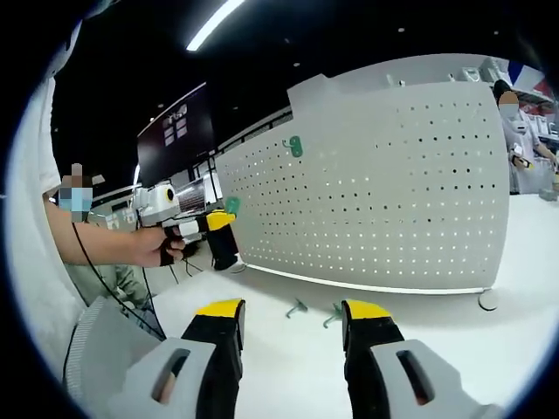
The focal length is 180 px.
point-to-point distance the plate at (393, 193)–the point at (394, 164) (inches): 1.9
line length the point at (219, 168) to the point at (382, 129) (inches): 18.5
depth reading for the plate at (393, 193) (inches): 10.6
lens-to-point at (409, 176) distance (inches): 9.6
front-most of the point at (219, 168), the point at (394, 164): point at (394, 164)
